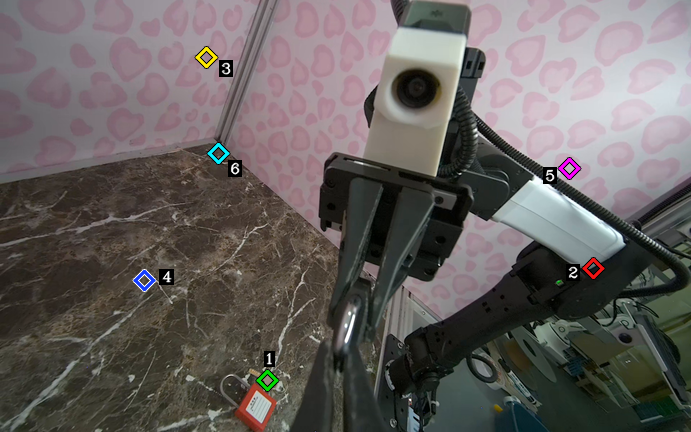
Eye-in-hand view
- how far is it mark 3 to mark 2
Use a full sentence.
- The distance of mark 3 from mark 2 is about 81.0 cm.
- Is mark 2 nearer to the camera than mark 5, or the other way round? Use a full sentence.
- From the camera's viewpoint, the closer of mark 5 and mark 2 is mark 2.
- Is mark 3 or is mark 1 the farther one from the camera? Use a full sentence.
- Between mark 1 and mark 3, the one that lies farther from the camera is mark 3.
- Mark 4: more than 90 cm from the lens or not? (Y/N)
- N
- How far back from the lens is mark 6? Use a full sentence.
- Mark 6 lies at roughly 72.4 cm from the camera.
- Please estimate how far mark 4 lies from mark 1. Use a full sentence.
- Measured point to point, mark 4 and mark 1 are 25.3 cm apart.
